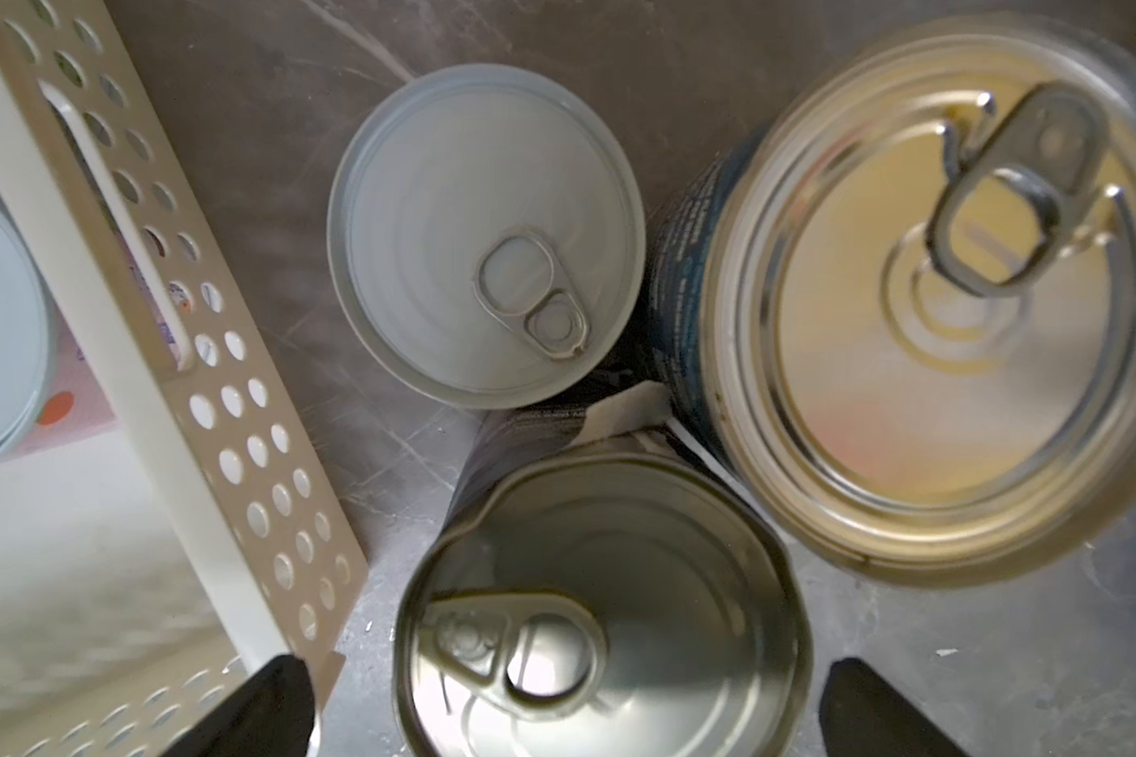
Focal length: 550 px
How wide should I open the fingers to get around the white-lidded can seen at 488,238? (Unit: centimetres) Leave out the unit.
7.6
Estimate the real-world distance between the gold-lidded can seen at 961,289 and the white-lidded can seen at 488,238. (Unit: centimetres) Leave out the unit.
9.5
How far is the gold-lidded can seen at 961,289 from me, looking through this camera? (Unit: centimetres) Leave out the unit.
9.0
